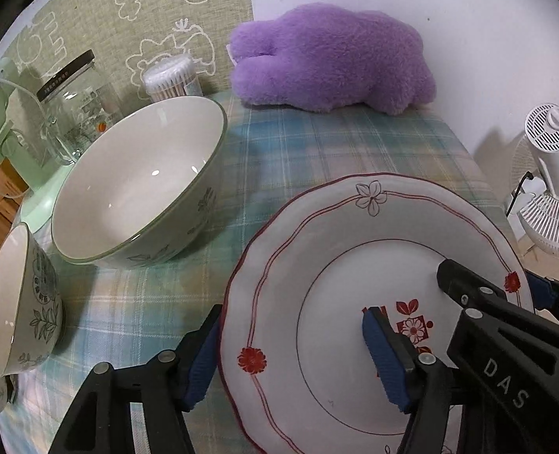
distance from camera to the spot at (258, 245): 11.7 cm.
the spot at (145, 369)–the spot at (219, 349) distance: 3.5 cm.
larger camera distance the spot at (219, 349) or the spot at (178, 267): The spot at (178, 267).
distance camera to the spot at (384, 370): 7.5 cm.
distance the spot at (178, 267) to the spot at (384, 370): 13.6 cm.
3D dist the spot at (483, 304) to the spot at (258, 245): 10.8 cm.
